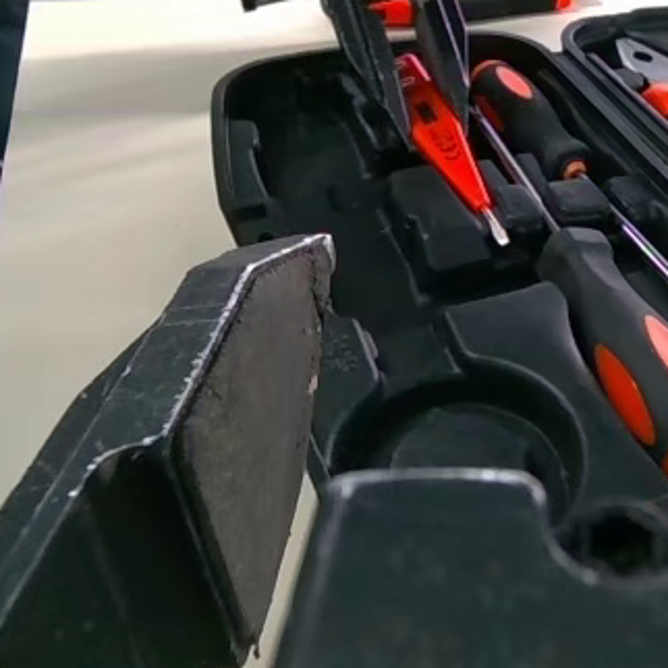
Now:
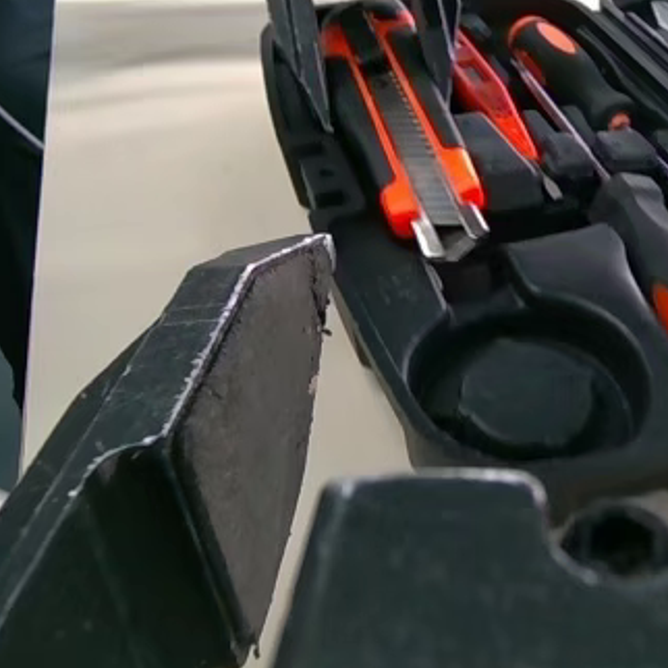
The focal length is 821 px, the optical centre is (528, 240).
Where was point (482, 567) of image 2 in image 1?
on the gripper
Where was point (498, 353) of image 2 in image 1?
[431, 424]
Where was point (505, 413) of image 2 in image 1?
hidden
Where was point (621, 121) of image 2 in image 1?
[576, 168]
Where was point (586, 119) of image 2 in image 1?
[540, 167]
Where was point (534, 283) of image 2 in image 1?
[470, 348]
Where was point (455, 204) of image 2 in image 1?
moved
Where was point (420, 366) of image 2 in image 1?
[346, 443]
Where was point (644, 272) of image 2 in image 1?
[586, 333]
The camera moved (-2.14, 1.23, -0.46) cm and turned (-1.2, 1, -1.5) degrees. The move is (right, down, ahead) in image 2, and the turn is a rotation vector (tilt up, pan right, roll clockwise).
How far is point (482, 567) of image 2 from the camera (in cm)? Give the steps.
In image 1: it moves with the camera, so can't triangulate
Estimated depth: about 4.8 cm
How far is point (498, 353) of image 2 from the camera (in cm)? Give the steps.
In image 1: (431, 424)
Lens distortion: small
Without the rotation = (431, 424) rotated by (1.2, -1, 1.5) degrees = (412, 404)
Parallax in x = 412 - 498 = -86 px
Pixels from centre = 412 - 528 = -116 px
Depth = (focal length * move right - pixels from centre * move ahead) / parallax = (821 * (-2.14) - (-116) * (-0.46)) / (-86) = (-1756.94 - 53.36) / (-86) = -1810.3 / (-86) = 21.1 cm
